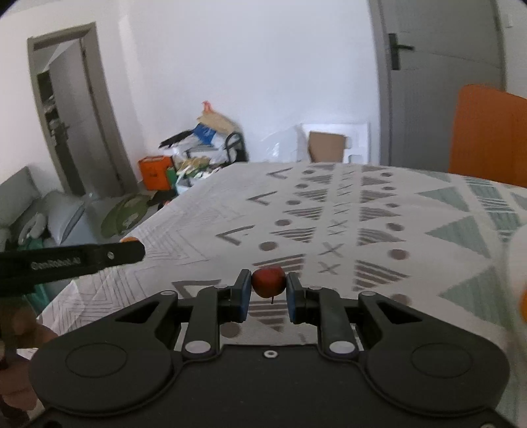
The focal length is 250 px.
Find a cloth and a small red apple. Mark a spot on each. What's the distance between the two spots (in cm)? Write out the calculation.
Cloth: pixel (423, 239), depth: about 21.7 cm
Small red apple: pixel (267, 281), depth: about 12.5 cm
Offset across the image: about 15.8 cm
Depth offset = 21.7 - 12.5 = 9.2 cm
Total distance = sqrt(offset across the image^2 + depth offset^2) = sqrt(15.8^2 + 9.2^2) = 18.3 cm
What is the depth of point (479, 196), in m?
0.259
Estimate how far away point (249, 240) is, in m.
0.265
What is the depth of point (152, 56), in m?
1.688
